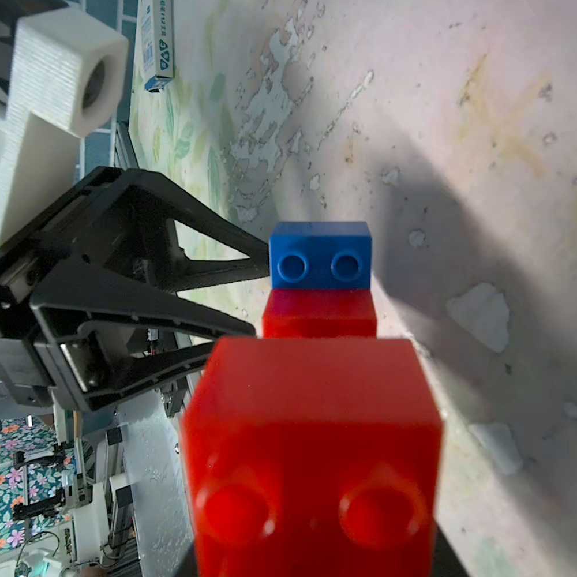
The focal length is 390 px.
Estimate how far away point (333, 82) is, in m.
0.161
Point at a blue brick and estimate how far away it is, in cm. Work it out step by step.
Position in the image: (334, 254)
Opposite edges: (270, 255), (371, 255)
Span in pixels = 371 - 270 = 101 px
Real span ≈ 3.0 cm
Distance = focal length * real span / span in pixels = 390 * 3.0 / 101 = 11.6 cm
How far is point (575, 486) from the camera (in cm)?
9.4
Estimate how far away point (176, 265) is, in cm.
21.2
